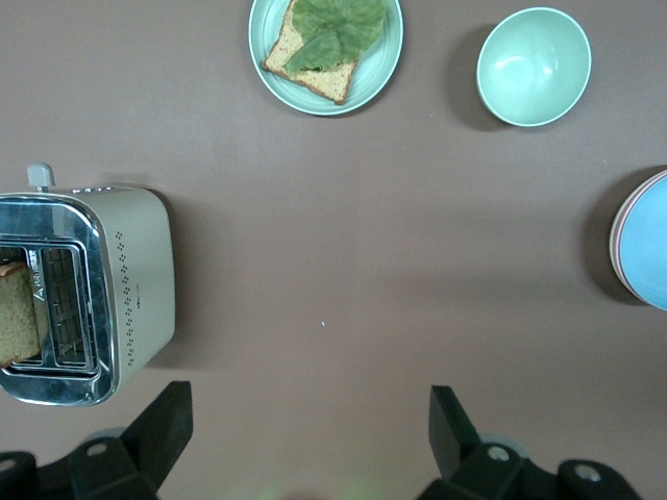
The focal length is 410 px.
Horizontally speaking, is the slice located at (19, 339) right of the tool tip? No
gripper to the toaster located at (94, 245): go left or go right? I'm going with left.
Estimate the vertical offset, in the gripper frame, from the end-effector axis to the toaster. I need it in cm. You need 4.9 centimetres up.
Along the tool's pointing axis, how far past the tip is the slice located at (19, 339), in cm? Roughly 27.8 centimetres.
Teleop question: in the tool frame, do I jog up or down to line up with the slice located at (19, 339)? You'd move down.
